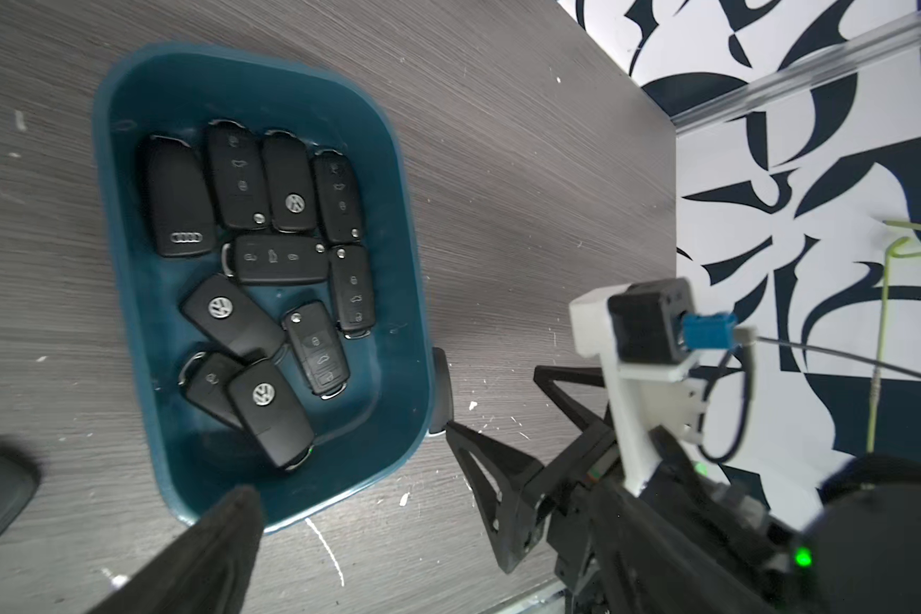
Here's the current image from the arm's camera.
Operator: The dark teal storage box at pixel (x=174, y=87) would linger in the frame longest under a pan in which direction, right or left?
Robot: left
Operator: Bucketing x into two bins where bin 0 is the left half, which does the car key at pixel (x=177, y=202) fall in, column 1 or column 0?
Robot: column 0
